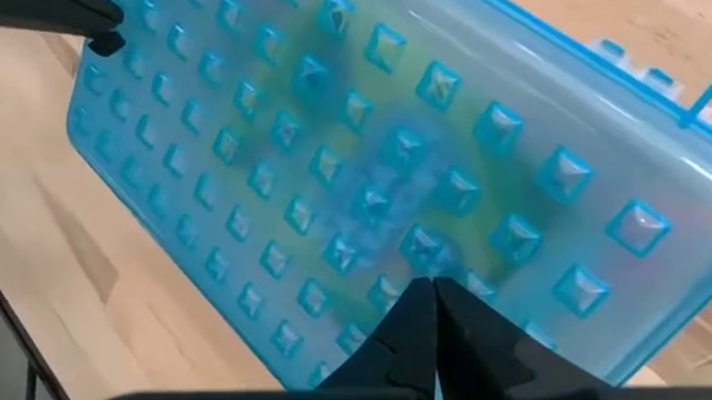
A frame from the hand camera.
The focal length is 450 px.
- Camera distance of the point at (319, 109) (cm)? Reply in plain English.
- The depth of the point at (319, 109) is 12.9 centimeters.
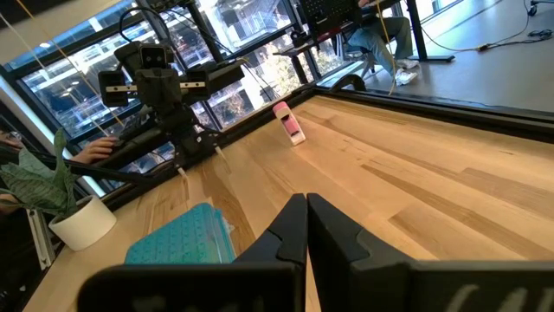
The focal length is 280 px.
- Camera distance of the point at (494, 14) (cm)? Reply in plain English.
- The depth of the point at (494, 14) is 371.1 centimeters.
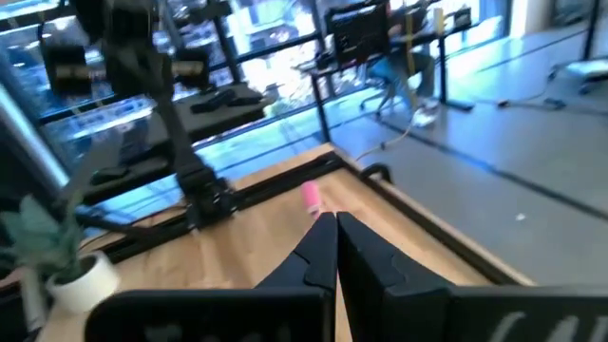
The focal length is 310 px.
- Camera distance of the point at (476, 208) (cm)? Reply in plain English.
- The depth of the point at (476, 208) is 205.2 centimeters.
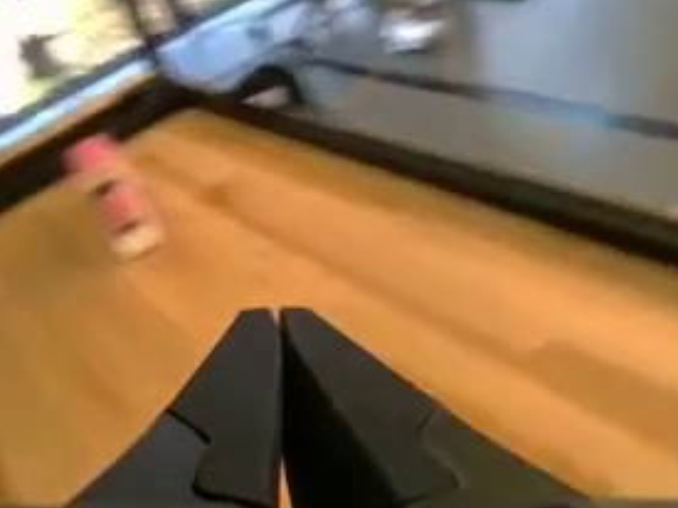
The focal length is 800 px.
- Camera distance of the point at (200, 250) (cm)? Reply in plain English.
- The depth of the point at (200, 250) is 58.8 centimeters.
